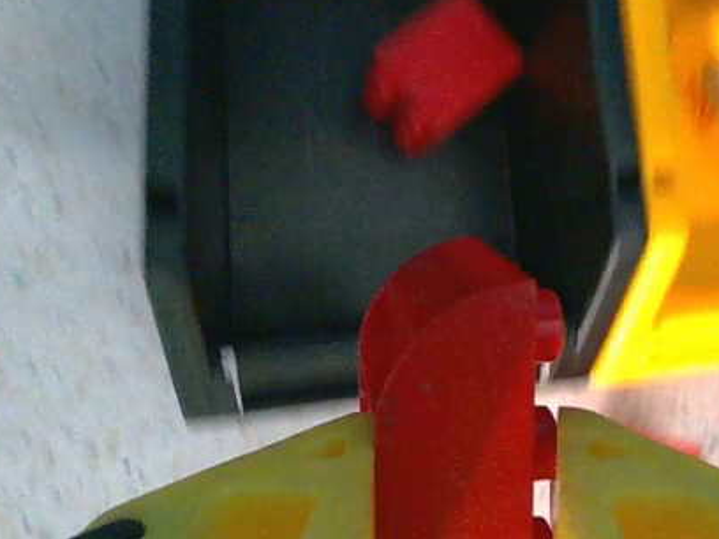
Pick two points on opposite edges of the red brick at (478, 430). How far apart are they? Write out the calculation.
Physical size: about 1.9 cm
Edges: (374, 430), (540, 430)
Size in the image = 540 - 374 = 166 px
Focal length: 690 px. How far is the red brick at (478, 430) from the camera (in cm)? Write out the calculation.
Distance from the camera = focal length * physical size / size in the image = 690 * 1.9 / 166 = 7.9 cm
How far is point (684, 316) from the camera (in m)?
0.21
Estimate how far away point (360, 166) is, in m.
0.24
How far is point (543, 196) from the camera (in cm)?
21.9
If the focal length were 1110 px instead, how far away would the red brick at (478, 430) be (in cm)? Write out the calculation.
Distance from the camera = focal length * physical size / size in the image = 1110 * 1.9 / 166 = 12.7 cm
